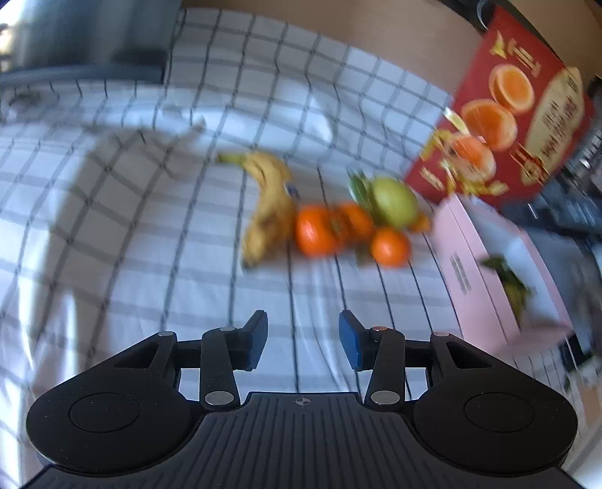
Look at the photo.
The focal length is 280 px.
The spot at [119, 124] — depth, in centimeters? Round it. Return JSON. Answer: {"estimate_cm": 27}
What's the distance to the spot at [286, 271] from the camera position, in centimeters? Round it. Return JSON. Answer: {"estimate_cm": 24}
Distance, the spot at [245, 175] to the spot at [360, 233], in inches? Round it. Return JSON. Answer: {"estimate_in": 6}
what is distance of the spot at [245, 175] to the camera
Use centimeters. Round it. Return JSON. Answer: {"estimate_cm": 31}
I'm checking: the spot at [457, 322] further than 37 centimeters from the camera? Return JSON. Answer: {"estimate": false}
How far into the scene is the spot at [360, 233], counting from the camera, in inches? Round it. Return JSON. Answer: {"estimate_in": 10}
